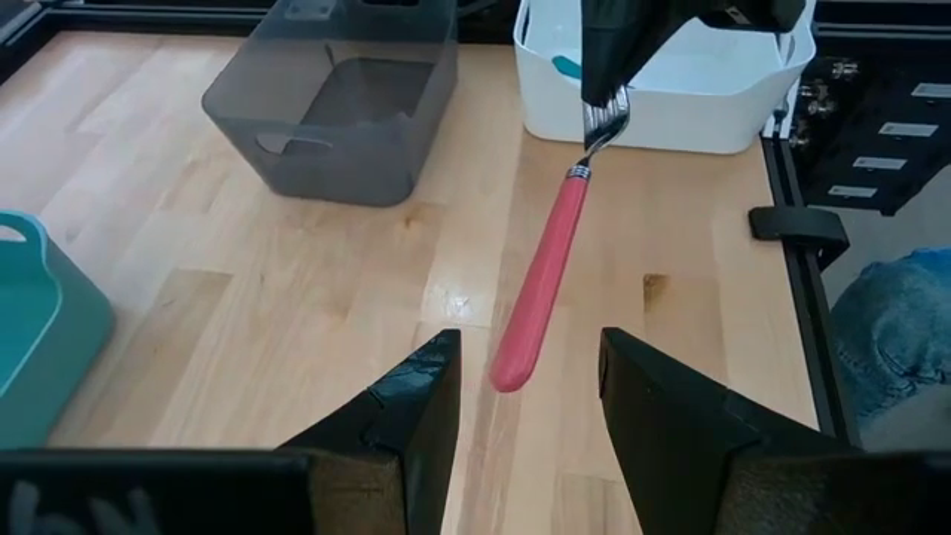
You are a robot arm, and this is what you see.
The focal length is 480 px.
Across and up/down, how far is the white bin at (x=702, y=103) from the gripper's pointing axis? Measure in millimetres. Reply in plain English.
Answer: In the gripper frame, pointing the fingers straight at the white bin at (x=702, y=103) calls for a shift of 142 mm right and 52 mm up.
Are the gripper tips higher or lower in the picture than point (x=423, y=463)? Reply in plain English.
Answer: In the picture, the gripper tips appear higher than point (x=423, y=463).
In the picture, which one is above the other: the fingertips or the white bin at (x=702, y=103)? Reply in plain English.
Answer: The white bin at (x=702, y=103) appears above the fingertips in the picture.
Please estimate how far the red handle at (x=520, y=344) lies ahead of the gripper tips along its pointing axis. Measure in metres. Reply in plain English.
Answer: The forward distance from the fingertips along the approach axis to the red handle at (x=520, y=344) is 0.04 m.
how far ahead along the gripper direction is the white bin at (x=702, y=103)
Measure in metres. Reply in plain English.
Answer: In the gripper's forward direction, the gap from the tips to the white bin at (x=702, y=103) measures 0.25 m.
